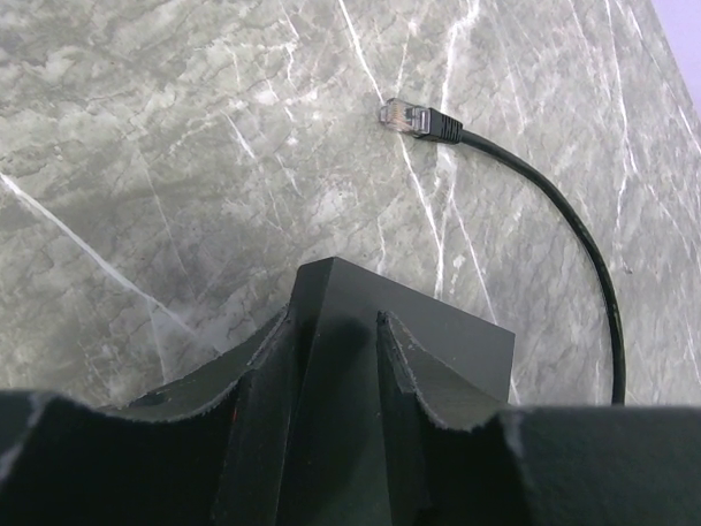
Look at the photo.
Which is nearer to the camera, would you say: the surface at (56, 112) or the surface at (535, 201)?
the surface at (56, 112)

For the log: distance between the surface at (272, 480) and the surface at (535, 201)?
223 mm

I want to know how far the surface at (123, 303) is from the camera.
137 mm

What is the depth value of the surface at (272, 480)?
109 mm

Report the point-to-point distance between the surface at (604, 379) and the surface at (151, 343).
271 mm

